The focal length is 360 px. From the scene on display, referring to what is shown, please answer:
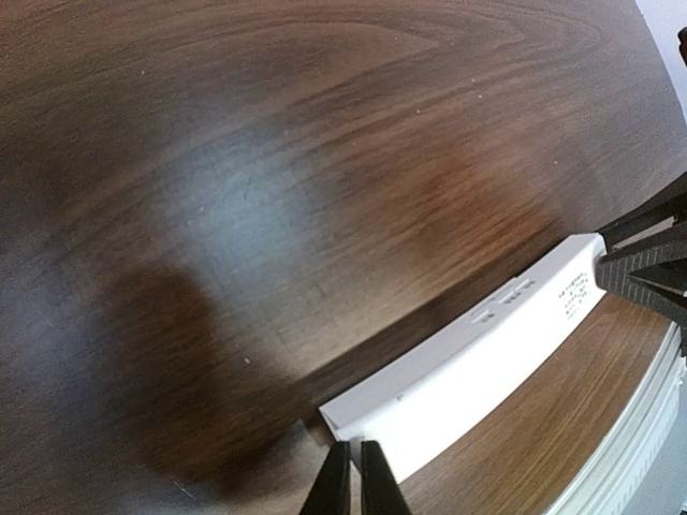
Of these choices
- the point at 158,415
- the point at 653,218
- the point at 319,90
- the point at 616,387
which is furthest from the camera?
the point at 616,387

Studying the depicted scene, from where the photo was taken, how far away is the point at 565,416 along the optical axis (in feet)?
0.568

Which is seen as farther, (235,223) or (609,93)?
(609,93)

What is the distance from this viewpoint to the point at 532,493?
0.538ft

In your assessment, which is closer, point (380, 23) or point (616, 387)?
point (380, 23)

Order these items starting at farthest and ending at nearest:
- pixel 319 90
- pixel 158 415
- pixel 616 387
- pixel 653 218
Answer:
pixel 616 387 → pixel 653 218 → pixel 319 90 → pixel 158 415

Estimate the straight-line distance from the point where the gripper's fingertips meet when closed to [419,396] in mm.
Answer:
26

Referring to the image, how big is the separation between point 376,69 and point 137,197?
0.098 meters

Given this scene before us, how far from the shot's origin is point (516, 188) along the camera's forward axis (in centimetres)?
15.5

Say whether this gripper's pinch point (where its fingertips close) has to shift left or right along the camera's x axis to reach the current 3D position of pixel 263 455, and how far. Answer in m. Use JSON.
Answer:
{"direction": "left", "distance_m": 0.031}

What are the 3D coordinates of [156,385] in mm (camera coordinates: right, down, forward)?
(-60, 36, 95)

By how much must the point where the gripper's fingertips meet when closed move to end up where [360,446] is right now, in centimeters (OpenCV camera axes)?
(0.1, -0.2, 0.1)

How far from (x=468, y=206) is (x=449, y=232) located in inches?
0.61

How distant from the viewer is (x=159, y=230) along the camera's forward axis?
9.6cm

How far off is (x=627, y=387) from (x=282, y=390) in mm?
257

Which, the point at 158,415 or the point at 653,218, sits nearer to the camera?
the point at 158,415

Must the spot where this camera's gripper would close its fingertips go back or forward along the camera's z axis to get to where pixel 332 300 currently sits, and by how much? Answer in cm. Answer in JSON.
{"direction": "forward", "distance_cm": 2.5}

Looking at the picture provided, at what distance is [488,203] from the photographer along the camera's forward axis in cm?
14.7

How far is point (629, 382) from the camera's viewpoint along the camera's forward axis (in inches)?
8.33

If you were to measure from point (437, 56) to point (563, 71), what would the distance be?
0.366 feet

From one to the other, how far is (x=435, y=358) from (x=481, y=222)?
6.4cm

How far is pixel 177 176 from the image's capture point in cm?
9.8

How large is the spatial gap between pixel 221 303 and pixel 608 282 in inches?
6.32

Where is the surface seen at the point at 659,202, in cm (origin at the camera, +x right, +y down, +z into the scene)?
(15.4, -3.3, 13.4)

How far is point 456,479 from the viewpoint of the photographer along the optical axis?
14.0cm

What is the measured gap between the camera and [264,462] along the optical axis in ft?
0.351

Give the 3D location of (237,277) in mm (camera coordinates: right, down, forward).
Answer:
(-35, 3, 106)
